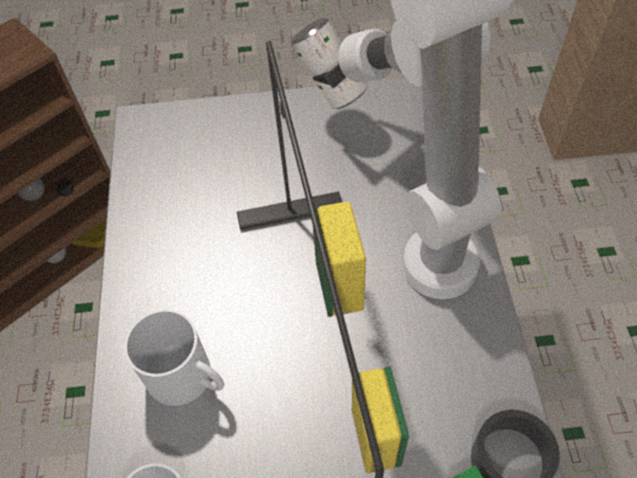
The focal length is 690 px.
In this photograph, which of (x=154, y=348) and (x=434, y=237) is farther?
(x=154, y=348)

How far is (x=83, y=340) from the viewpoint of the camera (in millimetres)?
1864

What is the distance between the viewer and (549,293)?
188.7 centimetres

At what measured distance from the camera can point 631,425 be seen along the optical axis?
1682 millimetres

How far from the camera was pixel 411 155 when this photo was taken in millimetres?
1097

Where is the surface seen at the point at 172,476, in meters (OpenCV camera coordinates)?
(-0.167, 0.270, 0.779)

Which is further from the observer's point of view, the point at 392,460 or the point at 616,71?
the point at 616,71

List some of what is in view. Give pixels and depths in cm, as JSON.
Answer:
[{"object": "can", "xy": [324, 58], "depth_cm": 99.3}, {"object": "sponge", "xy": [381, 418], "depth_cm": 53.9}]

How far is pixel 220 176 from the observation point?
1.088m

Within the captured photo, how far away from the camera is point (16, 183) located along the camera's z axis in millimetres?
1634

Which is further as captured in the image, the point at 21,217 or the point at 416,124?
the point at 21,217

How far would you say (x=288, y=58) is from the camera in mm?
2435

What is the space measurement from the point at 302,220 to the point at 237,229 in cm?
9.9

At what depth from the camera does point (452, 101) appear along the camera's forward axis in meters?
0.711

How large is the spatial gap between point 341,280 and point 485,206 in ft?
0.878

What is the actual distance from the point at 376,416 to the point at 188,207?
0.604m

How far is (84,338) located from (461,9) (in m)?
1.537

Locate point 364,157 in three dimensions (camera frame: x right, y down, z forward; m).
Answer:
(0.073, -0.130, 1.097)
